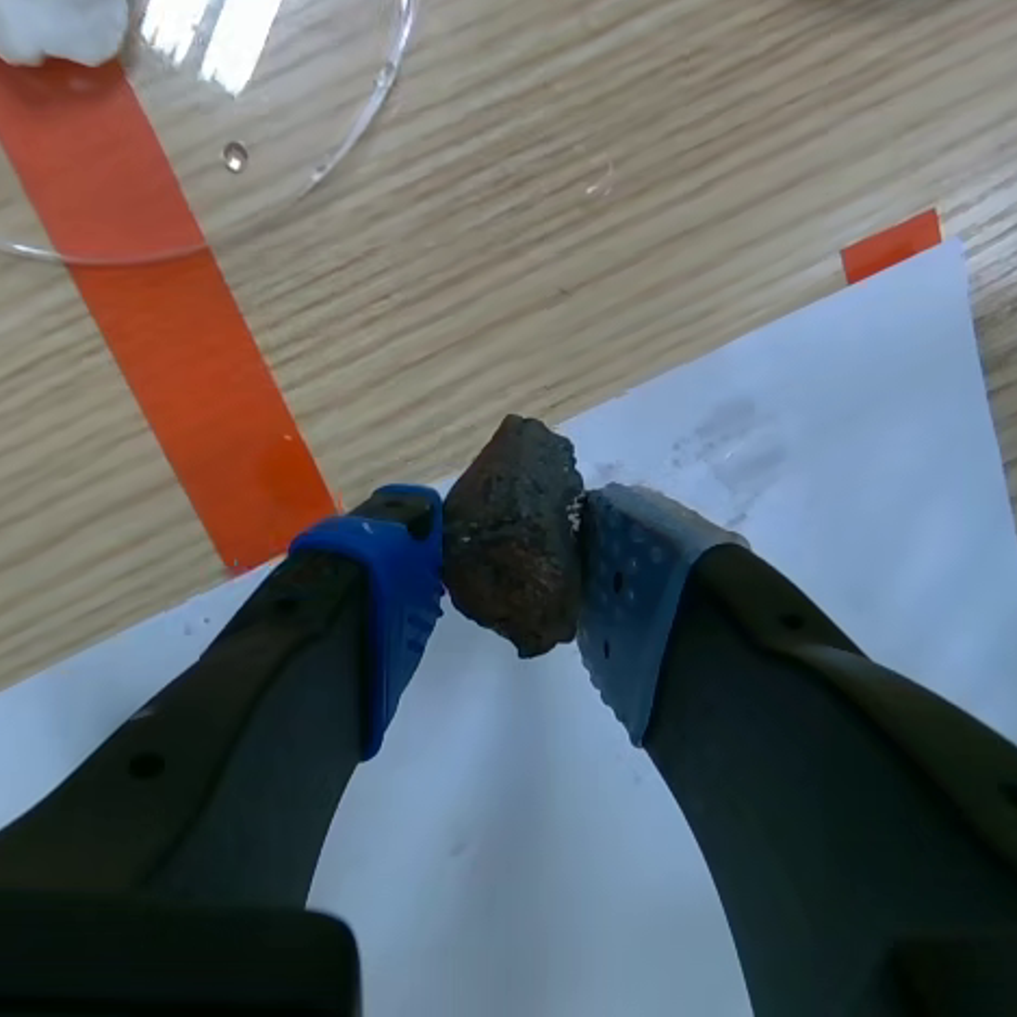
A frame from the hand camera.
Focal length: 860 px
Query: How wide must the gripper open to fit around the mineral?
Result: 0.8 inches
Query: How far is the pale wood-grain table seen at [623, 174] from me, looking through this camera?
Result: 5.3 inches
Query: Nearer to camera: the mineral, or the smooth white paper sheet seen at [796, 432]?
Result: The mineral
